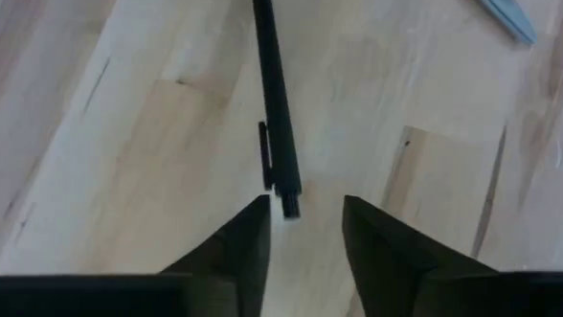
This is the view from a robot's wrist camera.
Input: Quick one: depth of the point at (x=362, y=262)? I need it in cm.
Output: approximately 8.6 centimetres
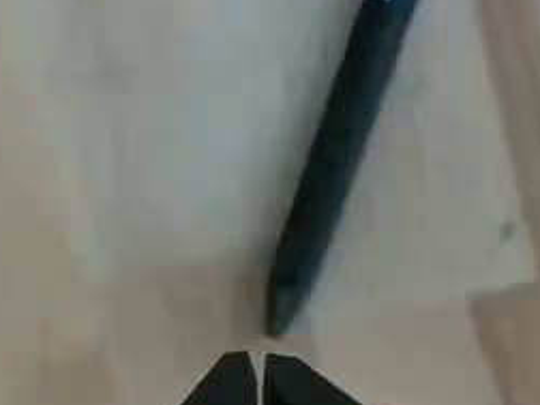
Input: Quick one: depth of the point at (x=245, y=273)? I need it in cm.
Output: approximately 13.6 centimetres
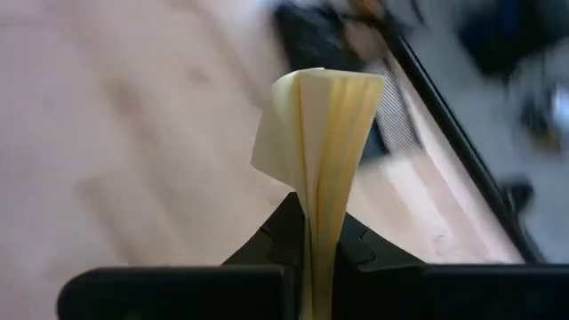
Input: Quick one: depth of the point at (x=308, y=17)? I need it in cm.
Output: approximately 34.6 centimetres
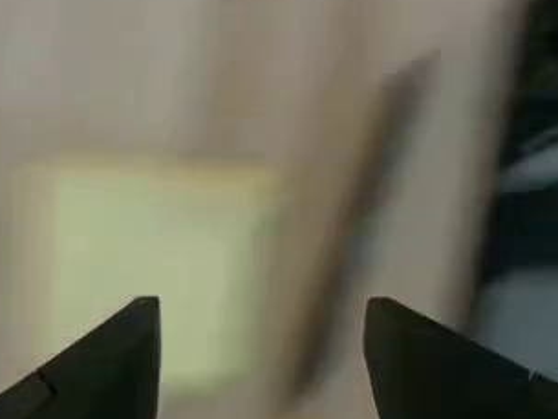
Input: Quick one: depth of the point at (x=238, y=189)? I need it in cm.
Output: approximately 22.0 centimetres
